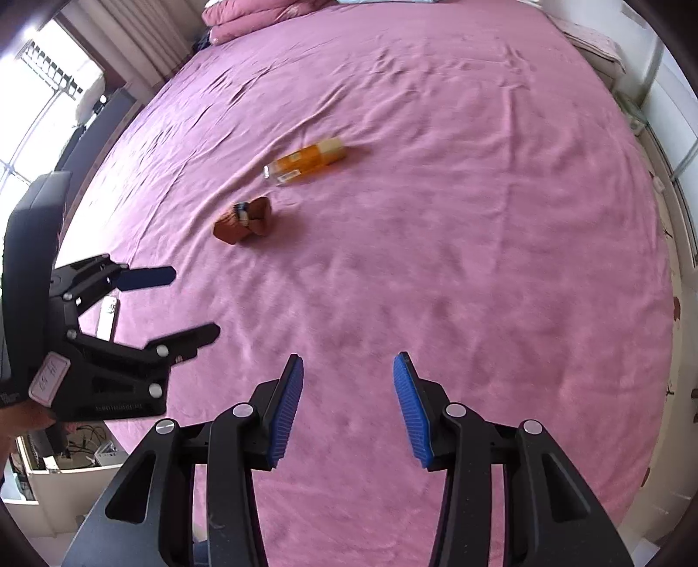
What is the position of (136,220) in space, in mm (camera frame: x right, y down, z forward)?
(-493, -171, 466)

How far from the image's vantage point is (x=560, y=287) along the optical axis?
9.25 inches

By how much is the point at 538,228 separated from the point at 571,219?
6.4cm

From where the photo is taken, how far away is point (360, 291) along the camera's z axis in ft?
0.963

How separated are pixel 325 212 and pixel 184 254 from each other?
0.806ft

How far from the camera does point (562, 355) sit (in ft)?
0.710

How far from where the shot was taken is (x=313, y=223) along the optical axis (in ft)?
1.100

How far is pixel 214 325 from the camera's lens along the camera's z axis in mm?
163

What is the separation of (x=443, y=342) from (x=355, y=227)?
16.8 cm

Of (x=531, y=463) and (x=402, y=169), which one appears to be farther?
(x=402, y=169)

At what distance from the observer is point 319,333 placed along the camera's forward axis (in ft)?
0.953

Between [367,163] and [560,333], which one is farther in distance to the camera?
[367,163]

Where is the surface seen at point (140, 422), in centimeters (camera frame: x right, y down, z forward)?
(-35.9, 22.6, 32.1)

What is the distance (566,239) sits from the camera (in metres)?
0.245

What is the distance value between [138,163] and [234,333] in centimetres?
74.0

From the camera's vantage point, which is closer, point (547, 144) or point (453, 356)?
point (453, 356)

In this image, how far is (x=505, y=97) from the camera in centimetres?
31.7

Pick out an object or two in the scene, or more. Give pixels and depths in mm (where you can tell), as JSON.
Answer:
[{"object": "crumpled brown wrapper", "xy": [244, 220], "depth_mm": 323}, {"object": "bed", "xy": [458, 209], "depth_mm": 291}, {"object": "orange packet", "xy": [307, 162], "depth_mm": 350}, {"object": "patterned floor mat", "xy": [678, 279]}, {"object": "window", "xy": [31, 114]}]
